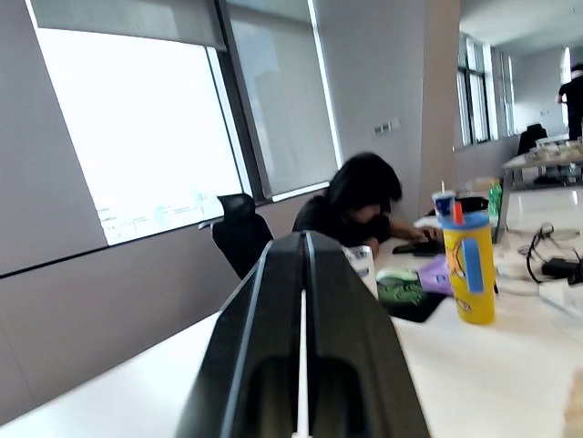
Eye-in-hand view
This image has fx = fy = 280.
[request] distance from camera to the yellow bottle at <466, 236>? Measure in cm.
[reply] I'd say 51.9 cm.
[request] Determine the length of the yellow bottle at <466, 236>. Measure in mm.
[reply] That's around 216 mm.
